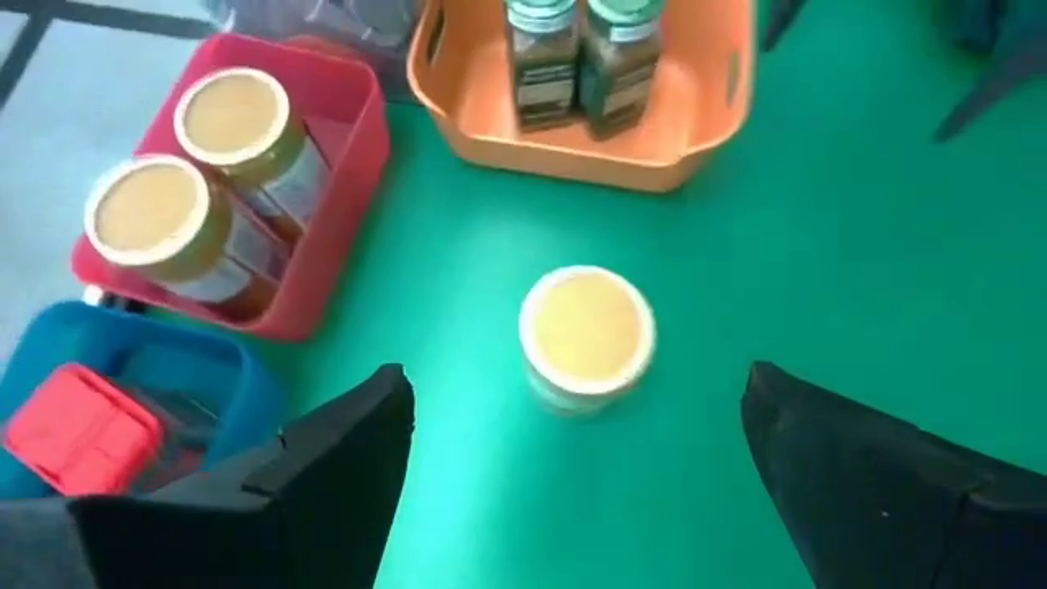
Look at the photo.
How wide is the tan-topped jar at x=241, y=131 from the gripper's point of view? 0.049 m
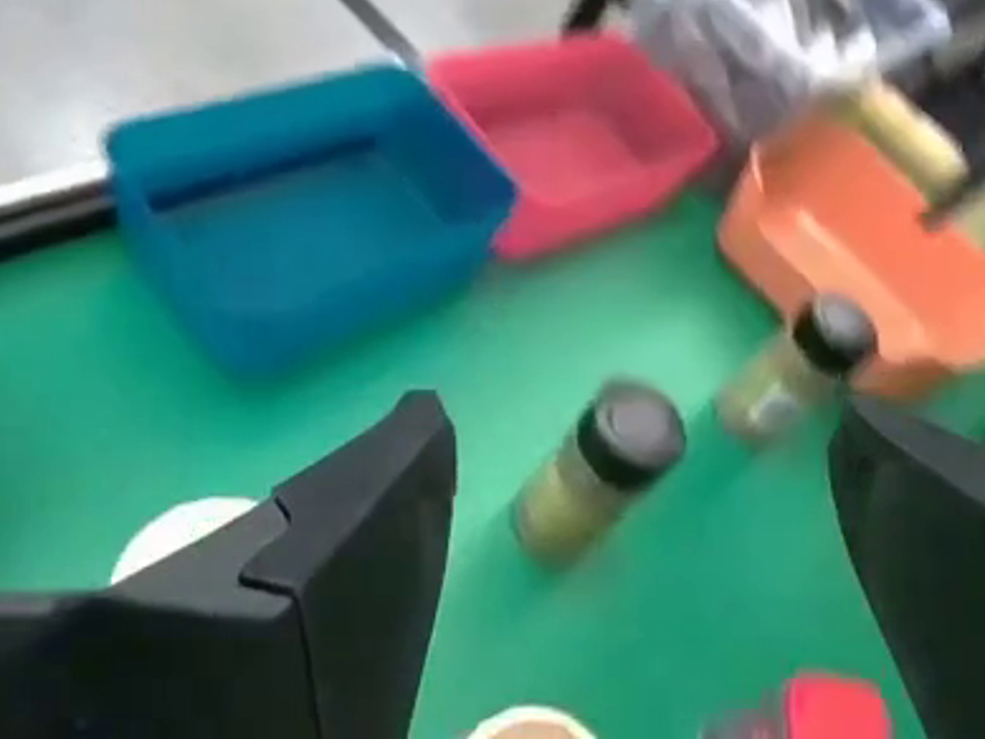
How wide is the dark-lidded jar at x=621, y=449 from the gripper's point of view? 0.039 m
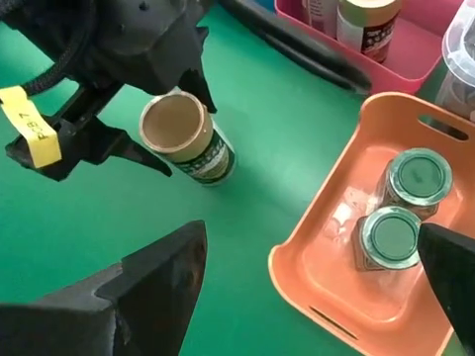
How wide is the green-topped jar at x=416, y=181 from the gripper's point of view? 0.046 m
